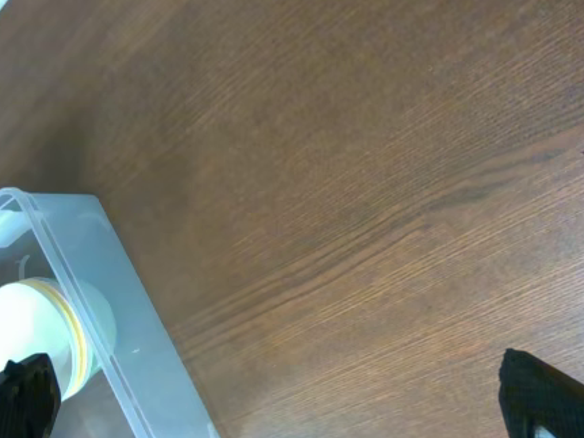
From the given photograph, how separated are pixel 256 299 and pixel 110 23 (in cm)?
29.7

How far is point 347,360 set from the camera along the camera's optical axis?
0.370 metres

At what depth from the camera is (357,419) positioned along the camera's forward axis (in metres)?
0.374

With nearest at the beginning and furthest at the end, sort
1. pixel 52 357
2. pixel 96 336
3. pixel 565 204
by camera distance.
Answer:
pixel 565 204, pixel 96 336, pixel 52 357

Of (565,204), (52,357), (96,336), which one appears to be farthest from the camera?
(52,357)

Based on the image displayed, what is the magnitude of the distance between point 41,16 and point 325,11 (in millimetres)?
304

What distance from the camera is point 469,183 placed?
326 mm

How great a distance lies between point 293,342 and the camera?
38.5 cm

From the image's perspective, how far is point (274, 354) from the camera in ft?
1.287

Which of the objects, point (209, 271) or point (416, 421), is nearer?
point (416, 421)

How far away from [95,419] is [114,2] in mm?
435

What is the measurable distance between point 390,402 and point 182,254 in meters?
0.223

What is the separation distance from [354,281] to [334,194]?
72mm

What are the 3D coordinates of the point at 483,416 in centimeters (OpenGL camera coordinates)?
(14.5, -15.0, -34.1)

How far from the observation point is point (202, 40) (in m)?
0.381

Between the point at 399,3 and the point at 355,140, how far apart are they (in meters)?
0.104

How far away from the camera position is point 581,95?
298 mm

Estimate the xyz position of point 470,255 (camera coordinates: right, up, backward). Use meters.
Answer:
(0.131, -0.027, -0.331)

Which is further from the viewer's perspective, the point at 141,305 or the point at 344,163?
the point at 141,305

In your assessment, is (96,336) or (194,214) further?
(194,214)

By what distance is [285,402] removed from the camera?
394mm

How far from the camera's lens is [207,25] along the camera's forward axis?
378mm

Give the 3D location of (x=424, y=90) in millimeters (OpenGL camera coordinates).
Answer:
(97, 95, -328)
